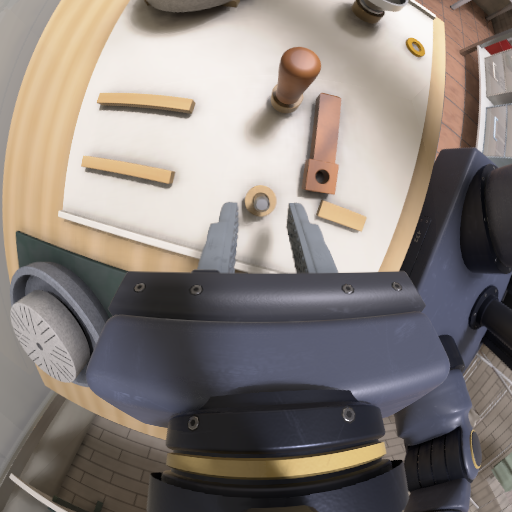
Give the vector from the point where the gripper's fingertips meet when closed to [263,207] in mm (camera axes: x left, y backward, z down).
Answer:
(-1, -7, -7)

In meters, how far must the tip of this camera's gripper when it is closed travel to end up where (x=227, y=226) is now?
0.042

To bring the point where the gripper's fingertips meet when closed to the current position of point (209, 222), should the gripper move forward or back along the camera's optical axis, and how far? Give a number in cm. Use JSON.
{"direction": "forward", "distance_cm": 5.4}

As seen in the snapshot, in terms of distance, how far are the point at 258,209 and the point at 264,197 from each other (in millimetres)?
10

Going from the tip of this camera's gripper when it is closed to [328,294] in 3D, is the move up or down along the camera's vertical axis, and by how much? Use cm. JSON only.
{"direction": "down", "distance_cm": 4.2}

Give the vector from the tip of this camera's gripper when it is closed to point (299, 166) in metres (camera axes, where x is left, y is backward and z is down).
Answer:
(-0.035, -0.039, -0.053)

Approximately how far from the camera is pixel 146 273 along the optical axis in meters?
0.078

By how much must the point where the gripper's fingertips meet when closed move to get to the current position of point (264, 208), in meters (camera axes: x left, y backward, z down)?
(-0.002, -0.008, -0.006)

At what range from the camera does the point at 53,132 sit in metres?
0.180

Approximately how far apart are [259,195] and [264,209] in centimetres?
1.9

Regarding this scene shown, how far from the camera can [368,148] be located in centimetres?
19.3

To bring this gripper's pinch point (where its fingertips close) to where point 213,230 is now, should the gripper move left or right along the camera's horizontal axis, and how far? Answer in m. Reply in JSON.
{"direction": "left", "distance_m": 0.028}

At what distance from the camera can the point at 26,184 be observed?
0.198m

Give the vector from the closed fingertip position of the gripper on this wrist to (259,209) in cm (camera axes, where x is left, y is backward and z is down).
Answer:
(0.2, -0.8, -0.5)

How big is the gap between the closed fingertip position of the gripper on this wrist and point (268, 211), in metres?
0.040

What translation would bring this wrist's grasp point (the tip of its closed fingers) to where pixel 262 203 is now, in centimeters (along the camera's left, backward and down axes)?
(0.0, -0.6, -1.0)

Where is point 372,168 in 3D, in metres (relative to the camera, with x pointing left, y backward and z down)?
(-0.117, -0.199, -0.088)

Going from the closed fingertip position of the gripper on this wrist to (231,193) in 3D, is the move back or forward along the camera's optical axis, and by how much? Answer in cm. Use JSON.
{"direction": "forward", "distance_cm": 4.6}

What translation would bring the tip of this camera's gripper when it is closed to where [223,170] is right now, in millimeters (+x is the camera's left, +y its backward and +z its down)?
(35, -39, -49)
